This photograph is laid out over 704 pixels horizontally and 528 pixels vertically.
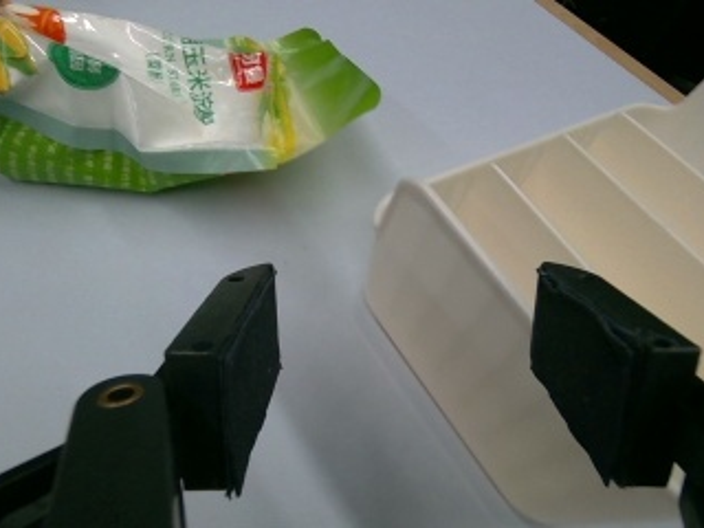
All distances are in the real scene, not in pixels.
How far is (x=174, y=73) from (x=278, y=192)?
73 millimetres

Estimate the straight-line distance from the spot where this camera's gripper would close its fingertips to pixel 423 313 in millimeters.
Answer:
61

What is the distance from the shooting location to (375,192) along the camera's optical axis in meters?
0.26

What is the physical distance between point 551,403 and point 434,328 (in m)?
0.06

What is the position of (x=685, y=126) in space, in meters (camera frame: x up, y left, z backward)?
(0.074, -0.180, -0.251)

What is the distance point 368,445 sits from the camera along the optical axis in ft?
0.62

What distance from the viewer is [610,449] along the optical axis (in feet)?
0.23

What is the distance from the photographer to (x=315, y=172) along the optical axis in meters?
0.26

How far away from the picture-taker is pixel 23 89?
0.19m

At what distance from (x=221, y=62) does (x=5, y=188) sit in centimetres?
11.5

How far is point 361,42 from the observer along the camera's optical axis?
0.34 meters

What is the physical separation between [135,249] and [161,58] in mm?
96

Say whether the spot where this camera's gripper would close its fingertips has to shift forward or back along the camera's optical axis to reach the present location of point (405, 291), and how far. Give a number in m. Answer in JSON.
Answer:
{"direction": "forward", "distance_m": 0.064}

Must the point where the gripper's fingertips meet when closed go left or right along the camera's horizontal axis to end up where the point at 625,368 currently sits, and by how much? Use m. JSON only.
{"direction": "right", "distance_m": 0.028}

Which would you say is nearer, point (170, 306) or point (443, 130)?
point (170, 306)

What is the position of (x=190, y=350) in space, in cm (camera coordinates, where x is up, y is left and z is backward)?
(-1.2, 2.3, -6.8)

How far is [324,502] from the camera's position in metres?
0.17

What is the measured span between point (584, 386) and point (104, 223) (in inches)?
8.34

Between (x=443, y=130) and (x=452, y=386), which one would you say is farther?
(x=443, y=130)

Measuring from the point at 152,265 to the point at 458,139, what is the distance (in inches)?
7.81

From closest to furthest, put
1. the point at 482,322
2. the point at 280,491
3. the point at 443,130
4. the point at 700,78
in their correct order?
the point at 482,322
the point at 280,491
the point at 443,130
the point at 700,78

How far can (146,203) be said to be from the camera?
0.759 feet

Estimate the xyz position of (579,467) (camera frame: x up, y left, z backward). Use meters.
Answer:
(-0.057, -0.063, -0.131)

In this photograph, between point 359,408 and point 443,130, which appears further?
point 443,130

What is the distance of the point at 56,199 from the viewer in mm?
223

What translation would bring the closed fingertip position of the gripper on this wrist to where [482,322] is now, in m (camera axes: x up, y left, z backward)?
(-0.011, -0.027, -0.029)

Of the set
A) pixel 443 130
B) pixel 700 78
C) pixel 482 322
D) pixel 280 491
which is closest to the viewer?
pixel 482 322
